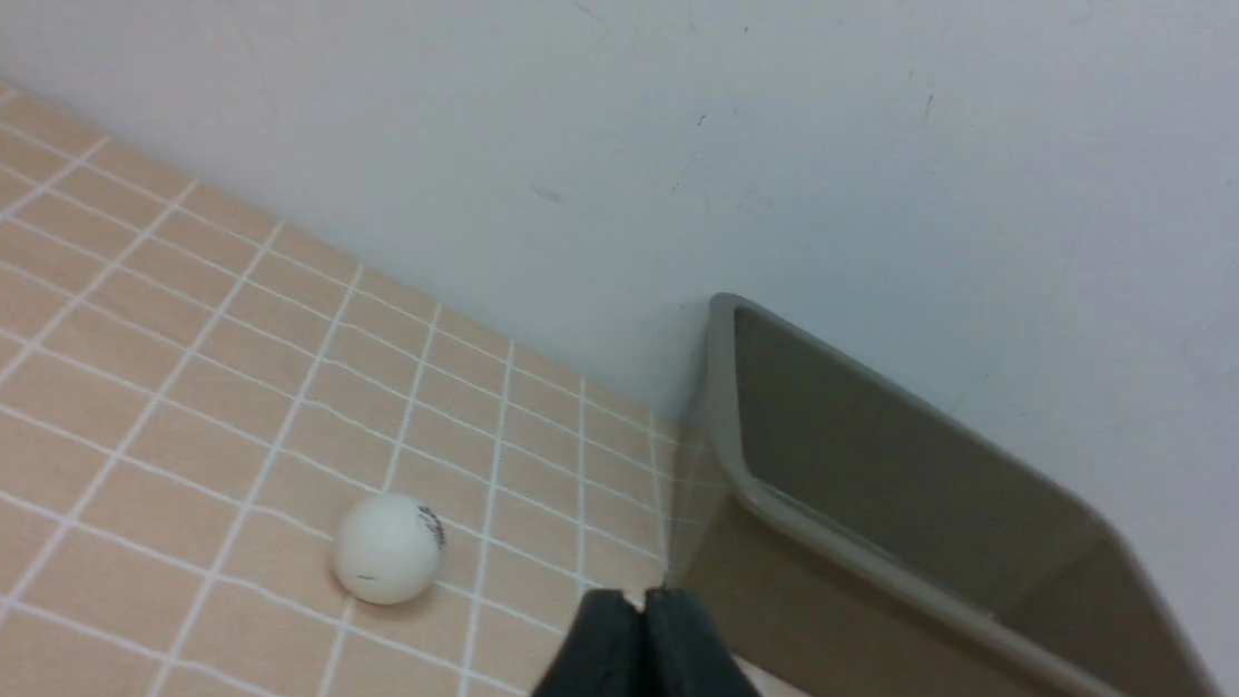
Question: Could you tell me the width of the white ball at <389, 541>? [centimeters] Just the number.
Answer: 3.6

